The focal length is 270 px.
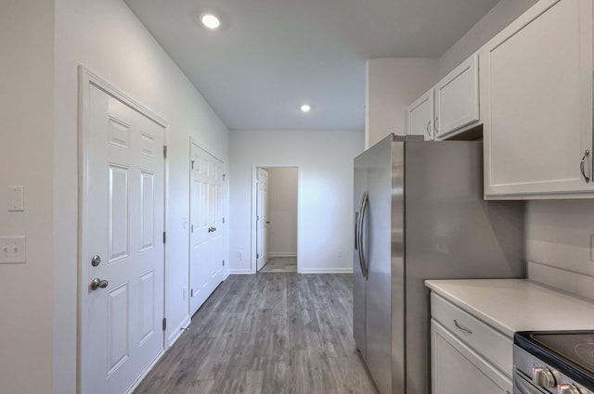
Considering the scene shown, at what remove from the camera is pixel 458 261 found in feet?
5.02

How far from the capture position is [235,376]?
202 centimetres

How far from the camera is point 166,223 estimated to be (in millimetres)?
2312

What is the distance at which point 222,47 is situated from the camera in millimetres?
2229

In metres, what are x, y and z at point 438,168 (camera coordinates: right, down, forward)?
(0.80, -0.16, 1.51)

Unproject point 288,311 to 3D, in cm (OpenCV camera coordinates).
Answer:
(-11, 137, 322)

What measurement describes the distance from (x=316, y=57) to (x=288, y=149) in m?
2.58

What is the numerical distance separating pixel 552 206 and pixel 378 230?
89 cm

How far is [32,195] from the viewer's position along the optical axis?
1.18 metres

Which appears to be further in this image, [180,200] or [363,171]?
[180,200]

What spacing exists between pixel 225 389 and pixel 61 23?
91.4 inches

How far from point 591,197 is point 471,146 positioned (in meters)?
0.61

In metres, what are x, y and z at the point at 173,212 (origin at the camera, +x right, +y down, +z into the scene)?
(-1.14, 0.15, 2.47)

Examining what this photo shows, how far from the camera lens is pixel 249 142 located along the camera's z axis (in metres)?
4.89

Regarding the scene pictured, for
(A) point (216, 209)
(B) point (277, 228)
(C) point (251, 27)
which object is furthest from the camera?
(B) point (277, 228)

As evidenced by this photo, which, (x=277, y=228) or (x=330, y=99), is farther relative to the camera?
(x=277, y=228)

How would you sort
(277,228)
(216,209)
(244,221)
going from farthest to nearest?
1. (277,228)
2. (244,221)
3. (216,209)

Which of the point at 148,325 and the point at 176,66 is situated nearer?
the point at 148,325

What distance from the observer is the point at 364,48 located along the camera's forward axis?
7.32 feet

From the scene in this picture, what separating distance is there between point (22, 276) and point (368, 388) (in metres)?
2.10

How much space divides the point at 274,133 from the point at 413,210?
3754 millimetres

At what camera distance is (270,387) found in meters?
1.91

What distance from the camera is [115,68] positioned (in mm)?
1646
